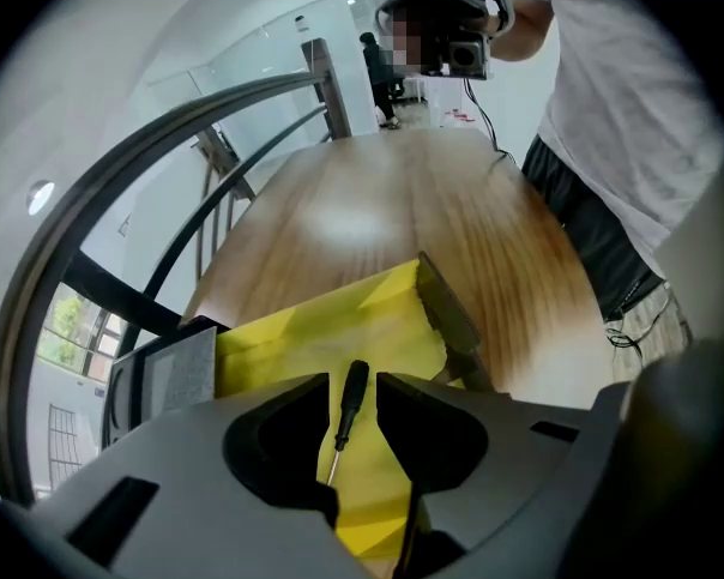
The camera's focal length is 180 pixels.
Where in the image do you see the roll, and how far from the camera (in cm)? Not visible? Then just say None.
None
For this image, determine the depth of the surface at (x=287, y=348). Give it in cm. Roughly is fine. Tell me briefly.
The depth is 17cm.
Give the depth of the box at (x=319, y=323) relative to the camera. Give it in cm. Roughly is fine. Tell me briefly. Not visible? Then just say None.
18cm or so.
